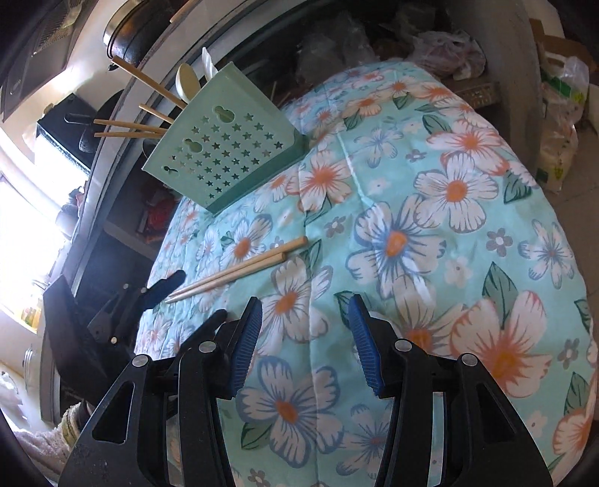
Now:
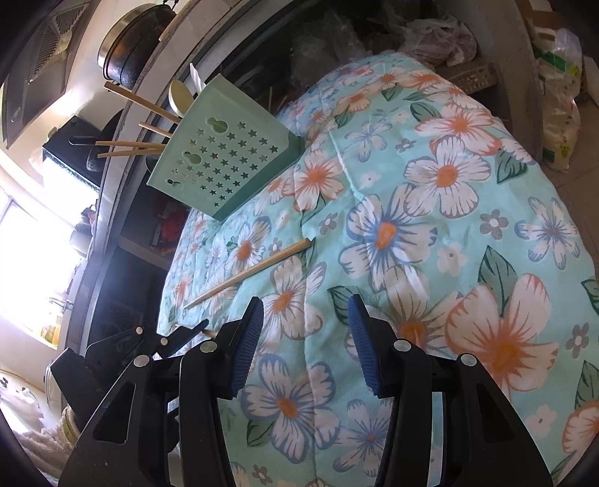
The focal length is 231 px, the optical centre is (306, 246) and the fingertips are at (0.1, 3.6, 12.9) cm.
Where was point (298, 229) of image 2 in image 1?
[301, 229]
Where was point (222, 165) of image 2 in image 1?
[223, 156]
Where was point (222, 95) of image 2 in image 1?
[233, 84]
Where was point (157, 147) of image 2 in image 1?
[155, 131]
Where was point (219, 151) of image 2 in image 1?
[221, 141]
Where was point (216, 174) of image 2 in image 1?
[215, 165]
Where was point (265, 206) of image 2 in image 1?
[267, 204]
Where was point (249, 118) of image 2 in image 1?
[257, 111]
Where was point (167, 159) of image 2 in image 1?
[167, 145]
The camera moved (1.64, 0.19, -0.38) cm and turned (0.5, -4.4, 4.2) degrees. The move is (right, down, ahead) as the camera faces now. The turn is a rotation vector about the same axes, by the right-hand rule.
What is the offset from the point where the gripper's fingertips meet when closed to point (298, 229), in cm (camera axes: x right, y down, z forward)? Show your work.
In image 1: (301, 229)
Lens distortion: small
With the camera's turn undone = (301, 229) rotated by (-0.5, 4.4, -4.2) degrees = (318, 231)
Disparity in x = 318 - 298 = 20 px
Pixels from centre = 318 - 306 = 12 px
Depth = (focal length * move right - pixels from centre * move ahead) / disparity = (231 * 1.64 - 12 * (-0.38)) / 20 = (378.84 - (-4.56)) / 20 = 383.4 / 20 = 19.2 cm
Right of the camera = (x - centre x) * depth / focal length = (298 - 306) * 19.2 / 231 = -0.7 cm
Down from the camera = (y - centre y) * depth / focal length = (229 - 246) * 19.2 / 231 = -1.4 cm
From the fingertips = (right, down, depth) - fingertips = (-0.7, -1.4, 19.2) - (0.1, 3.6, 12.9) = (-0.8, -5.0, 6.3) cm
Between the fingers? no
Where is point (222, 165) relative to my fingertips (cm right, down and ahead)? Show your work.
In image 1: (223, 156)
Lens distortion: too large to triangulate
Depth: about 25.4 cm
Right of the camera: about -10.1 cm
Down from the camera: about -9.8 cm
From the fingertips = (right, down, depth) - fingertips = (-10.1, -9.8, 25.4) - (0.1, 3.6, 12.9) = (-10.2, -13.4, 12.5) cm
Between the fingers? no
